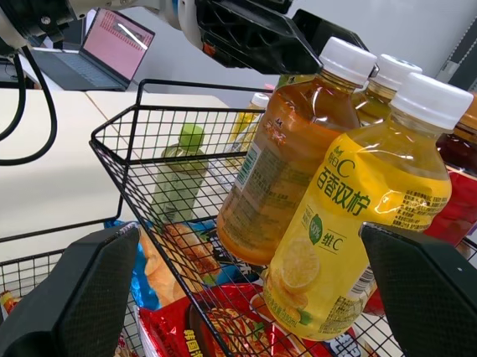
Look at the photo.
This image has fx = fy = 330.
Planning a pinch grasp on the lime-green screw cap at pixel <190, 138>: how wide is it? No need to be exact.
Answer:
3 centimeters
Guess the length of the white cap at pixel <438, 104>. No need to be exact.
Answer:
3 centimeters
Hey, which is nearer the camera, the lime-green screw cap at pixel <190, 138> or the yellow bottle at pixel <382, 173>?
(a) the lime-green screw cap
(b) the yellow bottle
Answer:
b
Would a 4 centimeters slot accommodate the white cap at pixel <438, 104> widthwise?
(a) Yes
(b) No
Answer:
a
